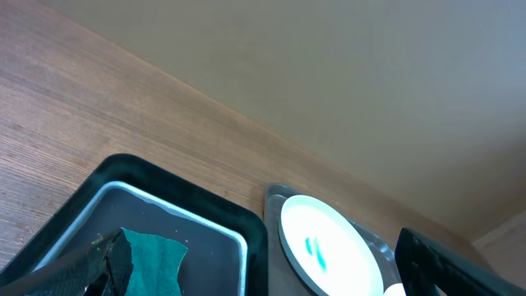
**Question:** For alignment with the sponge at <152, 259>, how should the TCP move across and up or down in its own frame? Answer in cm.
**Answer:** 8.9 cm left, 10.2 cm down

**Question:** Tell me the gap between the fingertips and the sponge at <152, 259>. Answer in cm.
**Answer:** around 15.8 cm

